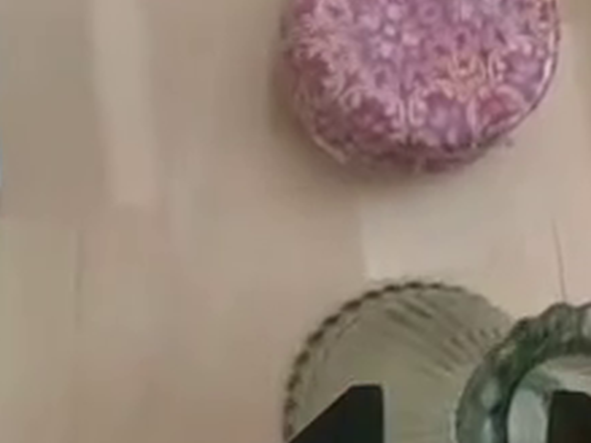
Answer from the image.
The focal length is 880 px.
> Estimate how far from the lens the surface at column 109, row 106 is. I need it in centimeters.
21.9 cm
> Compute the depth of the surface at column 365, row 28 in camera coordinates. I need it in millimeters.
191 mm
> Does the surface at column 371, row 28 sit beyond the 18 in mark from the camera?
No
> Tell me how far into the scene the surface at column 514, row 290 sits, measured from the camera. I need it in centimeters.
22.5 cm
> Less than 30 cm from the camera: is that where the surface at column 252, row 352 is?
Yes
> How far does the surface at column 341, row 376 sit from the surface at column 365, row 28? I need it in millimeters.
80 mm
